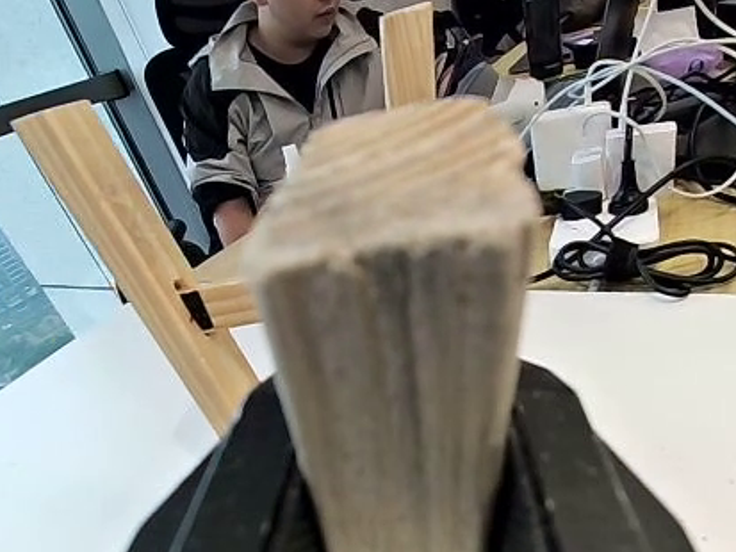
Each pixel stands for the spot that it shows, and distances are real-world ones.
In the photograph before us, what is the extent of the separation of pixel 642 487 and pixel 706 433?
0.274 meters

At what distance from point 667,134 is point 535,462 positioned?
0.499 metres

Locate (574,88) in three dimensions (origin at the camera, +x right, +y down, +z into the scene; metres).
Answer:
(0.206, -0.185, 0.545)

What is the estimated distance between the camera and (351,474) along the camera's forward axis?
0.063 metres

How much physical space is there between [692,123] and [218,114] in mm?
821

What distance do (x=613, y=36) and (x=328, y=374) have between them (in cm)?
88.9

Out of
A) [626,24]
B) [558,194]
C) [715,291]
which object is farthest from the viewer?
[626,24]

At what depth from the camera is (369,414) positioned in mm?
60

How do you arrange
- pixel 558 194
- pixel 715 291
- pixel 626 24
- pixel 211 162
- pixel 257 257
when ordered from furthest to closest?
pixel 211 162
pixel 626 24
pixel 558 194
pixel 715 291
pixel 257 257

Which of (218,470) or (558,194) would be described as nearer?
(218,470)

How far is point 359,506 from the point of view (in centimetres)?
6.5

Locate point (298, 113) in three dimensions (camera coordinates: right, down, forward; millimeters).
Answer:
(-130, -308, 1085)

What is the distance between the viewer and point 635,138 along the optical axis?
18.63 inches

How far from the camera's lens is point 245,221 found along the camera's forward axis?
1101 millimetres

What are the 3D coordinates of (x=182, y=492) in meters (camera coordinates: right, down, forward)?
(-0.021, 0.025, 0.062)

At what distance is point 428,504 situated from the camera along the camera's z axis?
6.5cm

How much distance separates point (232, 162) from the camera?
1084 mm

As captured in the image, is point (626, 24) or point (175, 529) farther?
point (626, 24)

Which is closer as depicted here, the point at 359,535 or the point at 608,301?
the point at 359,535

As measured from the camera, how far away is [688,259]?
1.387ft

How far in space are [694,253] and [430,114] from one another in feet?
1.374

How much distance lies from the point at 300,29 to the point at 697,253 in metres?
0.861

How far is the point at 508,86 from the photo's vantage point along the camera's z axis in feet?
2.152
